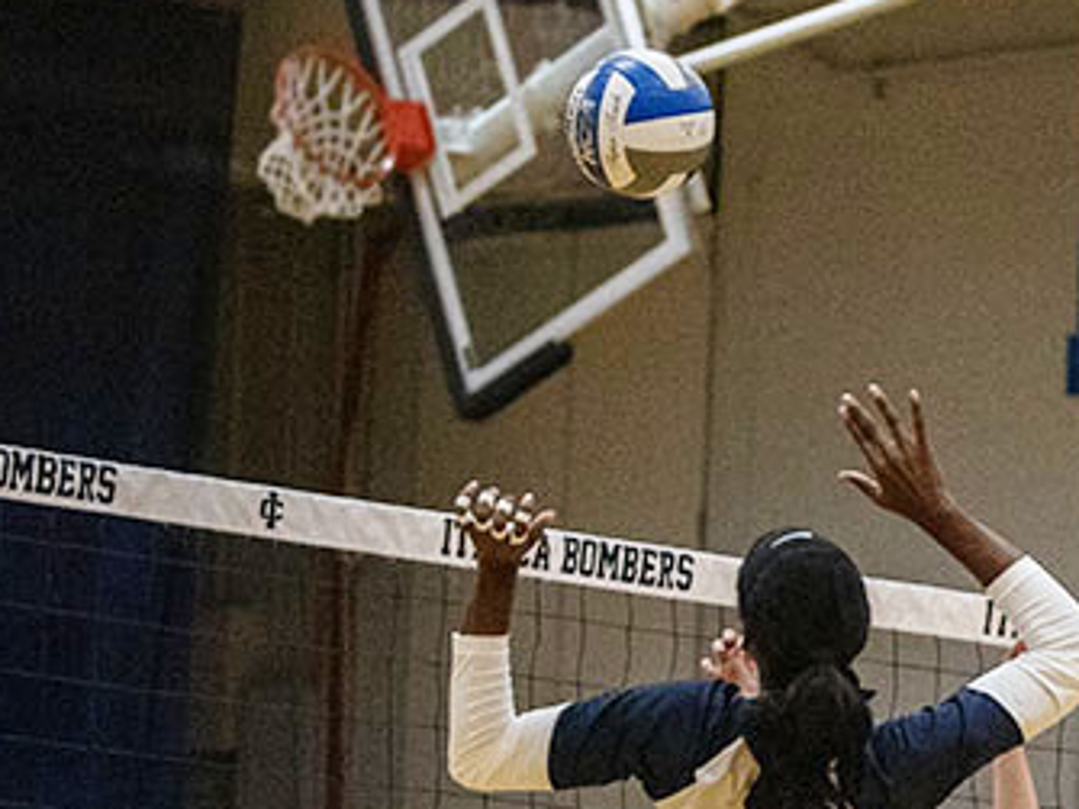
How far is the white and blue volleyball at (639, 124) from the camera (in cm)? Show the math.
Opposite edges: (562, 122), (717, 122)
Real span ≈ 28.9 cm
Span in pixels = 717 - 562 = 155 px
Focal length ≈ 7010 px
Depth = focal length * real span / span in pixels = 7010 * 28.9 / 155 = 1307.0 cm
